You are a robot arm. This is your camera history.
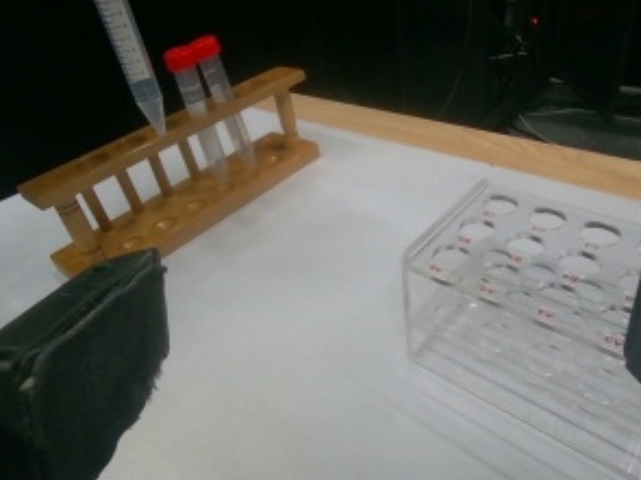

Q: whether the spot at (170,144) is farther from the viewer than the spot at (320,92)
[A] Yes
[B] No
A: B
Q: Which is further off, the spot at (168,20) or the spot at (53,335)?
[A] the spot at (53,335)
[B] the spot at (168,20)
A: B
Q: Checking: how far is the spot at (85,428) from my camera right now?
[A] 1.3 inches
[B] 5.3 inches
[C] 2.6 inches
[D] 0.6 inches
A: C
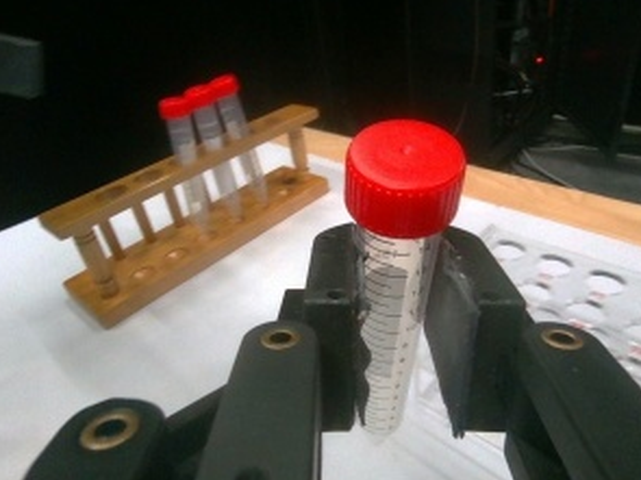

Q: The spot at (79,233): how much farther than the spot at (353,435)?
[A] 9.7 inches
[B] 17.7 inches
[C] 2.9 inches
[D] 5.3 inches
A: C
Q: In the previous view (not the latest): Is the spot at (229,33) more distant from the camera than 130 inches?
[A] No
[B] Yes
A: A
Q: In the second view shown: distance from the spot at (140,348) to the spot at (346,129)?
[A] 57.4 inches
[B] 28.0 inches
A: A
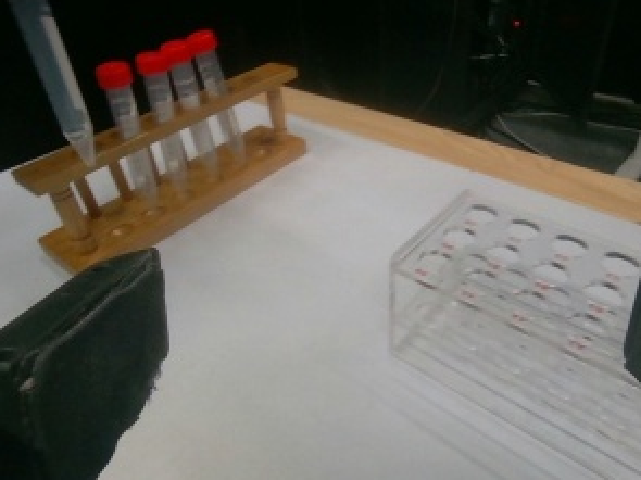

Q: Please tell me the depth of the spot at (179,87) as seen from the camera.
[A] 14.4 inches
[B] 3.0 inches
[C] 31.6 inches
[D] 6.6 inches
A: A
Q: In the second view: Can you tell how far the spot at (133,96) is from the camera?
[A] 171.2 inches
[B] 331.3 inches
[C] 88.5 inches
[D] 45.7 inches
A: D
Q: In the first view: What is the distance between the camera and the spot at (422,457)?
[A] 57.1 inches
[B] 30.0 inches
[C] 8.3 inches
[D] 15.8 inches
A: C
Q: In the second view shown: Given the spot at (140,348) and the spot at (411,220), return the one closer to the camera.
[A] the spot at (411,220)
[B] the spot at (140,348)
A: A
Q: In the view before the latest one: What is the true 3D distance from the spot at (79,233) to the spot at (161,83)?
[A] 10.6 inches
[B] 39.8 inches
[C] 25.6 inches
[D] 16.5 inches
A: B
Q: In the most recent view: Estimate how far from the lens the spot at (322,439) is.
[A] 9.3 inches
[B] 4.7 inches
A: A
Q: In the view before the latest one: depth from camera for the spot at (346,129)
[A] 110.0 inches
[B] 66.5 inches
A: B
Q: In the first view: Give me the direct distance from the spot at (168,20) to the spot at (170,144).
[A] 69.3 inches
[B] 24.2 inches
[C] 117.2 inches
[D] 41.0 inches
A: D
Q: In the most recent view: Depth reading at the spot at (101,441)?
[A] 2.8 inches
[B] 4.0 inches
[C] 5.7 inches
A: A
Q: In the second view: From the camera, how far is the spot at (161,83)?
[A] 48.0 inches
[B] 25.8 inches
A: A
